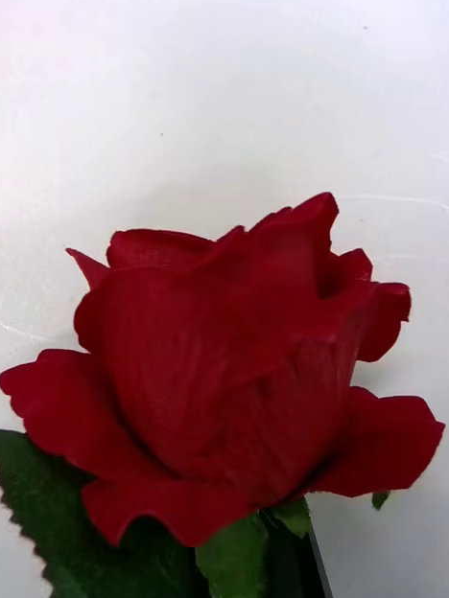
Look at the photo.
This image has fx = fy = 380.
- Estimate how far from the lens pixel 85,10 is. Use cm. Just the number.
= 14.5
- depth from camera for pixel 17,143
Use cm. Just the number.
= 13.4
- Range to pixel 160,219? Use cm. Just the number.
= 13.2
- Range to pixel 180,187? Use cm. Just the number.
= 13.5
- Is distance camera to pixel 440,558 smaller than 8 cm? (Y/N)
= N.
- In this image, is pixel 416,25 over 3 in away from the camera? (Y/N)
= Y.
